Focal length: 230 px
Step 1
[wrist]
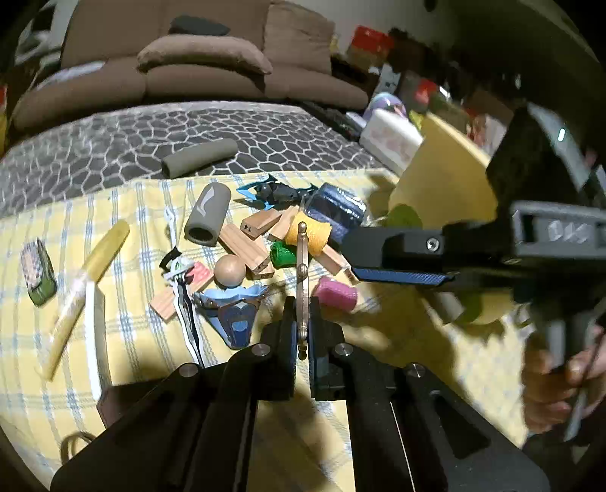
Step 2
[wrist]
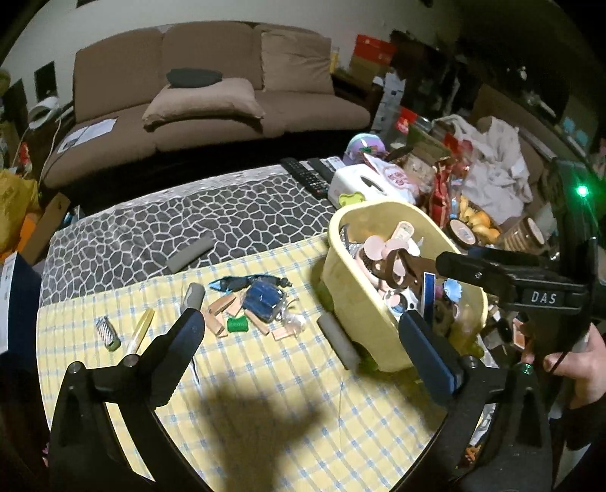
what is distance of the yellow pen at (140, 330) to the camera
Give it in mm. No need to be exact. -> The yellow pen at (140, 330) lies at roughly 284 mm from the camera.
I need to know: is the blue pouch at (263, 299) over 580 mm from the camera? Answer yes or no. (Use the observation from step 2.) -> No
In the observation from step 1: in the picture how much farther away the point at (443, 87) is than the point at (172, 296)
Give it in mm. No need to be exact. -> Behind the point at (172, 296), at a greater camera distance, sits the point at (443, 87), by 1929 mm.
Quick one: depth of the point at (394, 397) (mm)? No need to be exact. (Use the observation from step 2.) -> Along the camera's viewing axis, the point at (394, 397) is 298 mm out.
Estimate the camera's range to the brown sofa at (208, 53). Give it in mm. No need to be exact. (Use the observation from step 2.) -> The range from the camera to the brown sofa at (208, 53) is 989 mm.
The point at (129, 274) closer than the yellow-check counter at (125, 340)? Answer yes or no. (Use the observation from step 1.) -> No
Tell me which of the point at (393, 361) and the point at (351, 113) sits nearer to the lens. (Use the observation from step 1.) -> In the depth comparison of the point at (393, 361) and the point at (351, 113), the closer one is the point at (393, 361).
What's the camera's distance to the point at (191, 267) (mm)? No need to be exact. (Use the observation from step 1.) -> The distance from the camera to the point at (191, 267) is 153 mm.
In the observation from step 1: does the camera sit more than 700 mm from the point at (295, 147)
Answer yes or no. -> No
